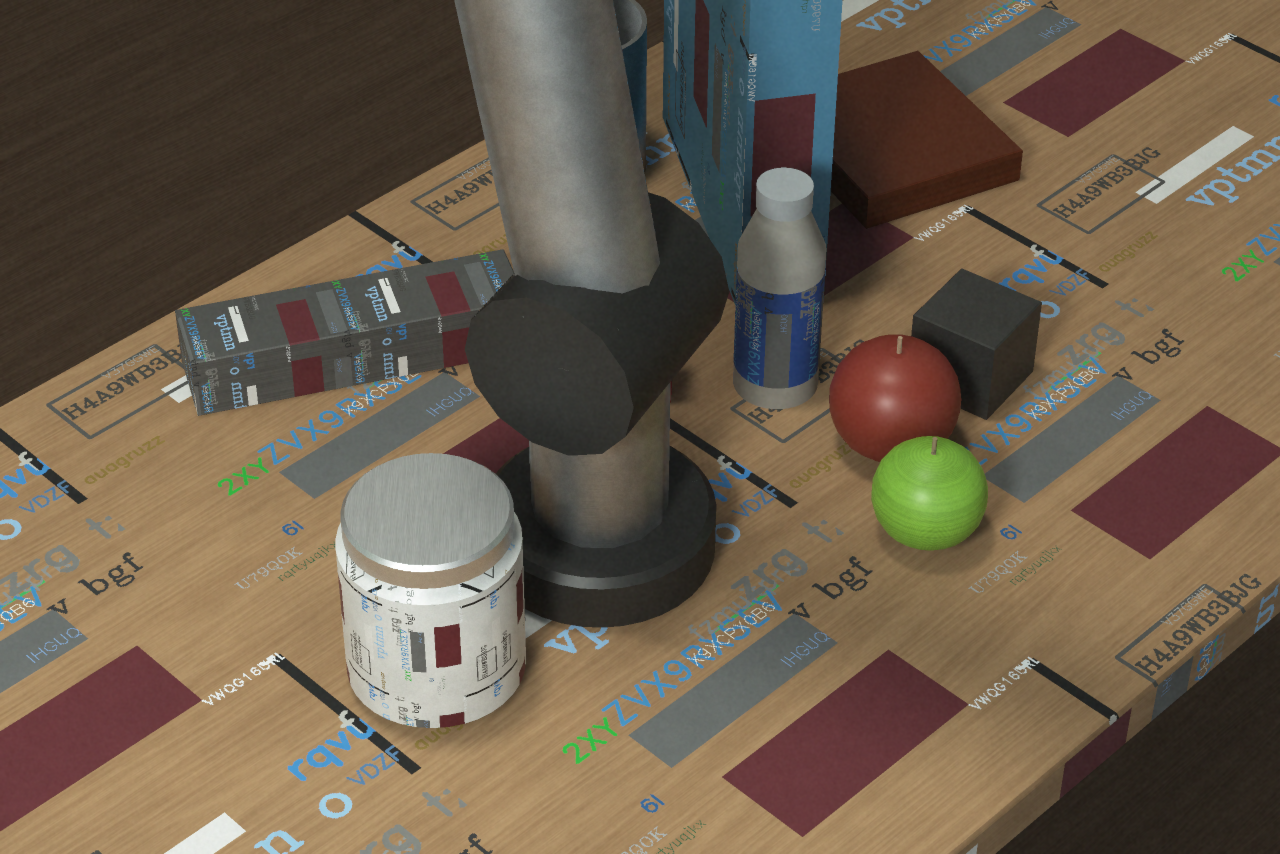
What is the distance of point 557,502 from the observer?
1388 millimetres

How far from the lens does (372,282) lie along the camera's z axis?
155.5 cm

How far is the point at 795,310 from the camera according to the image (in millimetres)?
1489

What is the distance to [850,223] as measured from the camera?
5.450 feet

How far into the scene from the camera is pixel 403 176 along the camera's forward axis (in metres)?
3.100

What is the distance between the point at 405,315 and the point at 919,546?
31.5cm

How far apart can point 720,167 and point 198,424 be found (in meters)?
0.329

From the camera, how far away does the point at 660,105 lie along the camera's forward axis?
1752mm

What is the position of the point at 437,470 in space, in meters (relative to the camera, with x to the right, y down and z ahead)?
(-0.097, 0.021, 1.332)

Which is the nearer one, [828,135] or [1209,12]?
[828,135]

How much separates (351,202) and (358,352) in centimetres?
155.4

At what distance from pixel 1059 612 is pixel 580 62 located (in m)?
0.397

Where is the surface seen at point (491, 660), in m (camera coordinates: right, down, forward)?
(-0.071, 0.112, 1.332)

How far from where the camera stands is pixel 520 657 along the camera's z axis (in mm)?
1360

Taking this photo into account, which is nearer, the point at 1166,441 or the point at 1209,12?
the point at 1166,441

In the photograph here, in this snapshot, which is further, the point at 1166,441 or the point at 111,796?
the point at 1166,441

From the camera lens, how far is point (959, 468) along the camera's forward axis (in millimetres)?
1420
